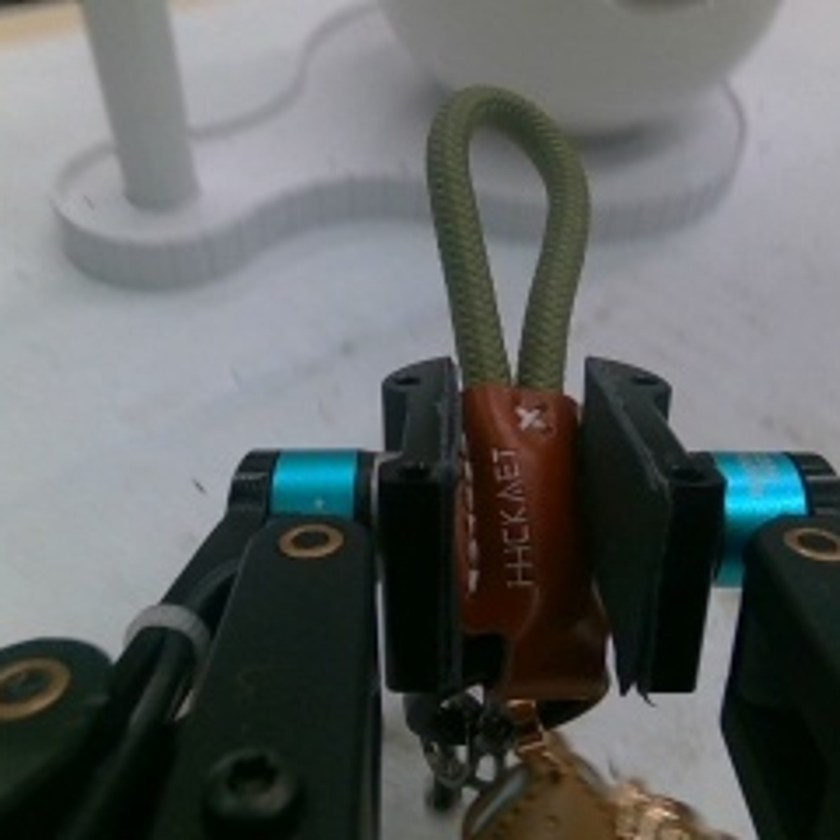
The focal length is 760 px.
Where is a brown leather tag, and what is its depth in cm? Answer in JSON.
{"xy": [530, 603], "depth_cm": 9.4}
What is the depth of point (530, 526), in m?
0.098
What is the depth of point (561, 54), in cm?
21.3
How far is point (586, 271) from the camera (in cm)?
23.6
